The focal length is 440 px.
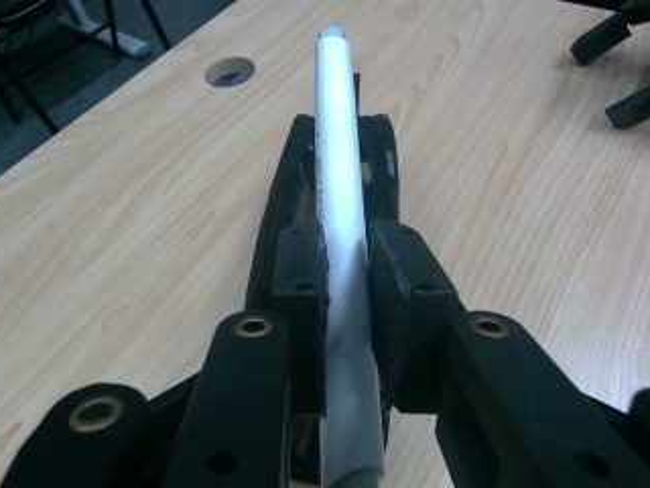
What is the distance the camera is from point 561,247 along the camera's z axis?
288mm

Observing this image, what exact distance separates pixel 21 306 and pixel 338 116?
26.2 centimetres

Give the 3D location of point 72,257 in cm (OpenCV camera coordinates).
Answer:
(-18.1, 0.9, 30.6)

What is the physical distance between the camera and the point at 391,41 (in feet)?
1.426

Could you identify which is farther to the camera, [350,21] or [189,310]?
[350,21]

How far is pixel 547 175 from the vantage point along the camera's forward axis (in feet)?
1.060

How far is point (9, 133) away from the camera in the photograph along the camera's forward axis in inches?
53.67

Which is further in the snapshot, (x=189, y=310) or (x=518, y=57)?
(x=518, y=57)

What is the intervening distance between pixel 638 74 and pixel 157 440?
46.3 centimetres

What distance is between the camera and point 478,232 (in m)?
0.298

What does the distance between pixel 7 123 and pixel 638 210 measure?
1.709 m

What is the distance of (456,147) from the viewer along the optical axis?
345 millimetres

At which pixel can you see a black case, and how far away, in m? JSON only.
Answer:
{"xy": [295, 173], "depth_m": 0.248}

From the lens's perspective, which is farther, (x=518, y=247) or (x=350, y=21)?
(x=350, y=21)

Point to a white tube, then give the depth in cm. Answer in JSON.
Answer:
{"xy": [336, 153], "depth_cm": 13.8}

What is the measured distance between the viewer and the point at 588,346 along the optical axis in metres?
0.250

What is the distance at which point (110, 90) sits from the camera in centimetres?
145.4

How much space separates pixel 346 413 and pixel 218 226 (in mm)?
244

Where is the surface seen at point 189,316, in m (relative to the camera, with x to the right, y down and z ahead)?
(-0.085, 0.045, 0.274)
